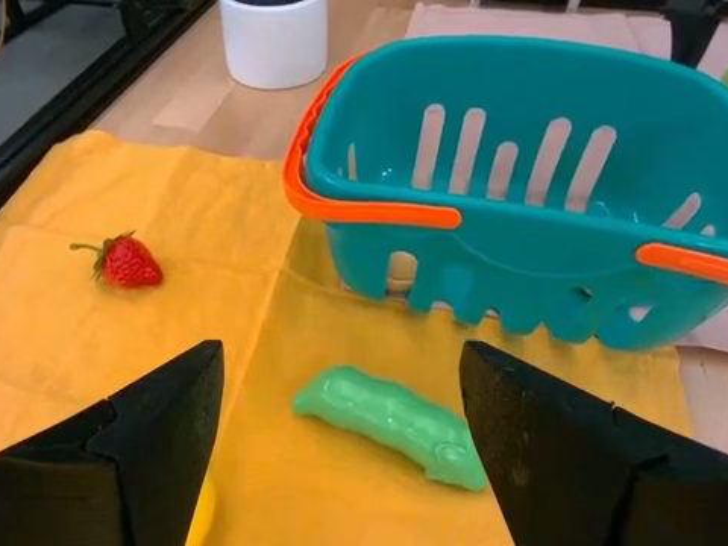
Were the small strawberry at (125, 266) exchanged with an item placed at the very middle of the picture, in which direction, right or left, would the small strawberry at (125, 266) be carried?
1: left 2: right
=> 2
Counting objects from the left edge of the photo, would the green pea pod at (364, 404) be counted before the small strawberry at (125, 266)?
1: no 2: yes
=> 1
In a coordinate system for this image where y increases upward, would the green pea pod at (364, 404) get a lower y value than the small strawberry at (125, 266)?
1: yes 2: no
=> 1
